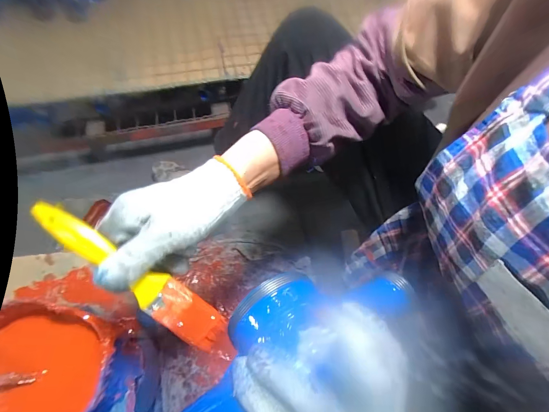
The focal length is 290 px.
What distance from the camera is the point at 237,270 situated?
2.125 feet

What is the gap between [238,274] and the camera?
0.644 meters

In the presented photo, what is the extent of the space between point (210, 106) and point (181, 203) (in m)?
0.563

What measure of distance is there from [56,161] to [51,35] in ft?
0.939

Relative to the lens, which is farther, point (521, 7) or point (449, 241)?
point (449, 241)

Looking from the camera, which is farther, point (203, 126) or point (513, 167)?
point (203, 126)

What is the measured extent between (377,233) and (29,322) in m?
0.441

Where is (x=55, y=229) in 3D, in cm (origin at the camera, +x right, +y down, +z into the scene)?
(-16.9, 1.8, 22.5)

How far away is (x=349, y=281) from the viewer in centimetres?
42.6

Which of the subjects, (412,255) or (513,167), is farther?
(412,255)

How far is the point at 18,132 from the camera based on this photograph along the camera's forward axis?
0.663m

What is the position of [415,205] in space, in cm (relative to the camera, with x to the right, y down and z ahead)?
(17.2, 0.0, 35.4)

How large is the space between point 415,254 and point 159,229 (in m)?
0.277

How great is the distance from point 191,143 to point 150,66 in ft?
0.670

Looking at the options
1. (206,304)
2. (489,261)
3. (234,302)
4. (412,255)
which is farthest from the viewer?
(234,302)

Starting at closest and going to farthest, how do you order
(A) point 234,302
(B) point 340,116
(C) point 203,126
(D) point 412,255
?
1. (B) point 340,116
2. (D) point 412,255
3. (A) point 234,302
4. (C) point 203,126

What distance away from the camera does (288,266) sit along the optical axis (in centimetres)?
65.3

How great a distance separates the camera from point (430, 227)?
25.8 centimetres

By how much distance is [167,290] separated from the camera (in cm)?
23.8

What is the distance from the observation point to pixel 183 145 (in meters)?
0.791

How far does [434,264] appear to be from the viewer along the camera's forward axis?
1.050ft

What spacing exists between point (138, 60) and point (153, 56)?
35 mm

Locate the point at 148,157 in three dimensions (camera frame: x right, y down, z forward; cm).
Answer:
(-33.9, -13.0, 78.5)
